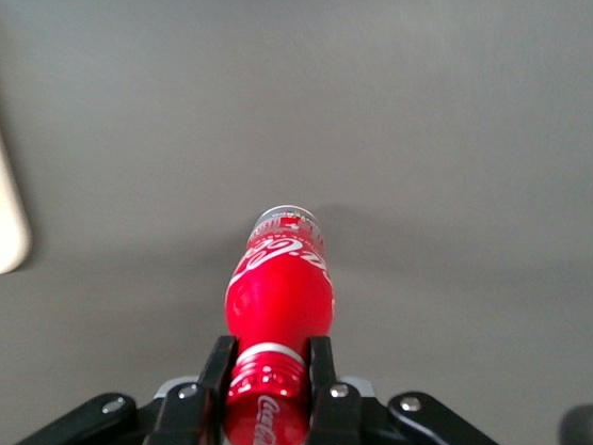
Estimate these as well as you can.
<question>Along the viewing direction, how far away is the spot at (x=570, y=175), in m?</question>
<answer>Along the camera's viewing axis, the spot at (x=570, y=175) is 0.320 meters out.</answer>
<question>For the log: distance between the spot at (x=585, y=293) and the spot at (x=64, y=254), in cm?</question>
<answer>The distance separating the spot at (x=585, y=293) and the spot at (x=64, y=254) is roughly 43.6 centimeters.</answer>
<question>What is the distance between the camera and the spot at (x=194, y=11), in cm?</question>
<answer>Along the camera's viewing axis, the spot at (x=194, y=11) is 30.0 centimeters out.</answer>
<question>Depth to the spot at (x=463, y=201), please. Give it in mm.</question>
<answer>The spot at (x=463, y=201) is at a depth of 326 millimeters.</answer>
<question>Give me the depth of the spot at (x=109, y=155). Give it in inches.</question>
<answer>The depth of the spot at (x=109, y=155) is 12.8 inches.</answer>
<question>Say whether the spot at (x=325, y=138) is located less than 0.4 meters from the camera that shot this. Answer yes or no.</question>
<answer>Yes.</answer>
